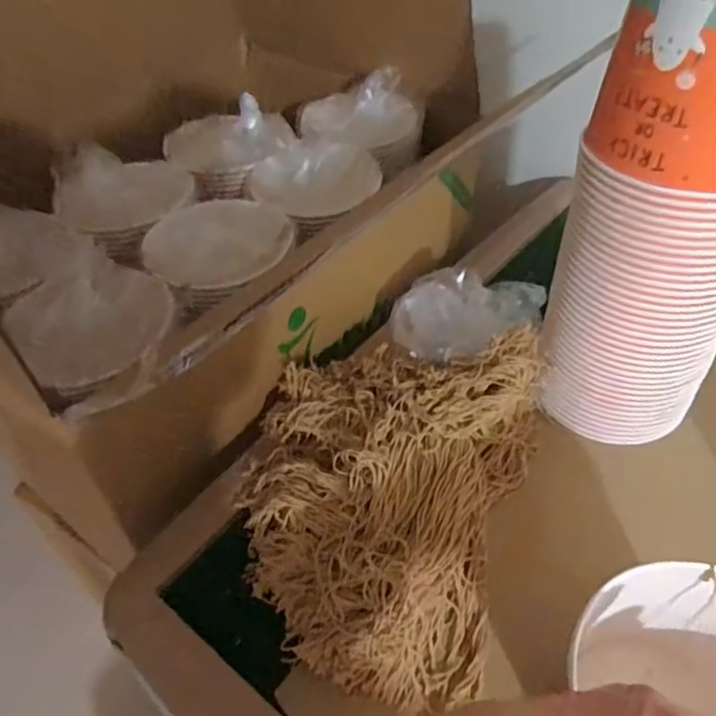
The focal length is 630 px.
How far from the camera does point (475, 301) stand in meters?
0.72

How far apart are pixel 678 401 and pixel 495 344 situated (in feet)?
0.61

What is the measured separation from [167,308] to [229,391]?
111 millimetres

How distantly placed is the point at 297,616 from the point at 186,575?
0.361 feet

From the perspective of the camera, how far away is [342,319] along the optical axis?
0.77m

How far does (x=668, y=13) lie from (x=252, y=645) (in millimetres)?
554

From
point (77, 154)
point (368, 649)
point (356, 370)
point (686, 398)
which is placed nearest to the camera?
point (368, 649)

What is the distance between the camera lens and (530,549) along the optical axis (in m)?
0.59

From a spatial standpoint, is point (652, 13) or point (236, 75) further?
point (236, 75)

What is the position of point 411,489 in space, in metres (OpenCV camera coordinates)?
(0.047, 0.114, 0.543)

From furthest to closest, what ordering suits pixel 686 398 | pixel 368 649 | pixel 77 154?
pixel 77 154 > pixel 686 398 > pixel 368 649

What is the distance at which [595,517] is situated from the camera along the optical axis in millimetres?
596

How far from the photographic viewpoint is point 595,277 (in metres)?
0.54

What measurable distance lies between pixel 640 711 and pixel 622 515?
31.6cm

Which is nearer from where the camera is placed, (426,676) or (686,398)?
(426,676)

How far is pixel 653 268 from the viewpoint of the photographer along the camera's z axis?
0.50 m

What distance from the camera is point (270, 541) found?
550 millimetres

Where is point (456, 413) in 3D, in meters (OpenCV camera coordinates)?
(0.094, 0.054, 0.594)

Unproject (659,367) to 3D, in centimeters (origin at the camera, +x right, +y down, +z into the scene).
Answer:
(27.2, 0.9, 56.3)

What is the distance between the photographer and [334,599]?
497 mm

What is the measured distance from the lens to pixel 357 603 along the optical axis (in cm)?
49.0

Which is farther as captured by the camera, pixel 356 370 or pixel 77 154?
pixel 77 154

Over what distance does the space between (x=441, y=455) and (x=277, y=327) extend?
233mm
